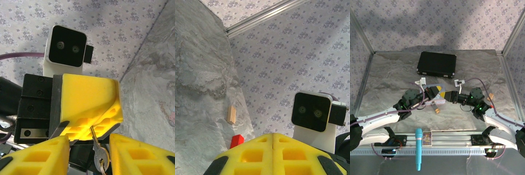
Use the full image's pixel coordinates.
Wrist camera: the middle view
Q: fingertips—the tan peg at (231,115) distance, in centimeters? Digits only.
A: 42.4
